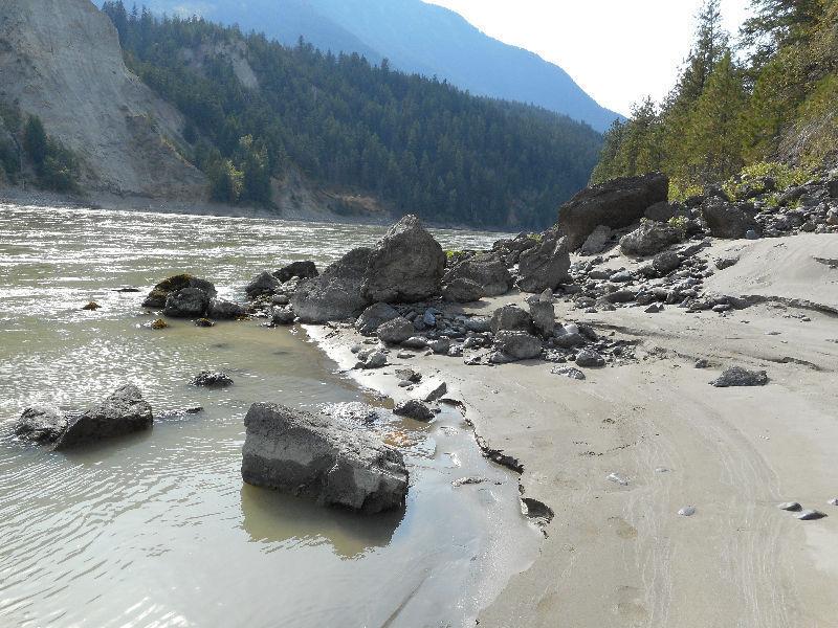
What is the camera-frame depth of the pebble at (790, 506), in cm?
443.0
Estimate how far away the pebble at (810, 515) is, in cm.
427.7
